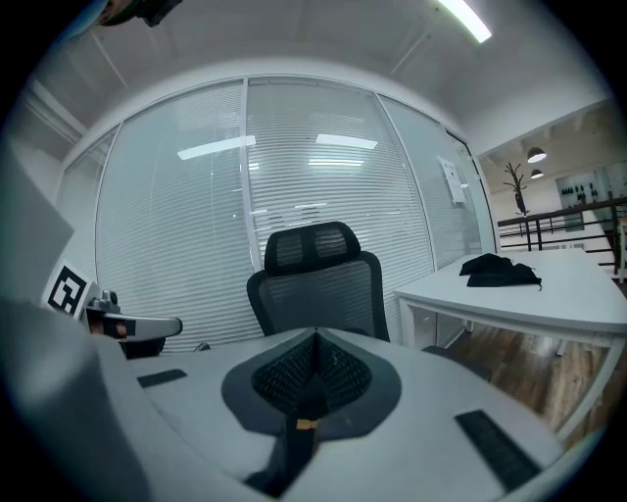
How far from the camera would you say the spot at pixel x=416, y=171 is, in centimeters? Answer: 90.8 centimeters.
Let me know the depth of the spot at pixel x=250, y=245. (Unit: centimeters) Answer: 60.6 centimeters.
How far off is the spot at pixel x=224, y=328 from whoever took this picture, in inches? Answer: 22.0 inches.
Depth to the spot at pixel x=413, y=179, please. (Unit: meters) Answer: 0.891 meters.
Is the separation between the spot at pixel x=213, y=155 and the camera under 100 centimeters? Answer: Yes.
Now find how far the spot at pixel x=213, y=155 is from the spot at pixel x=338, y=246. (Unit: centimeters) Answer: 76.9 centimeters.
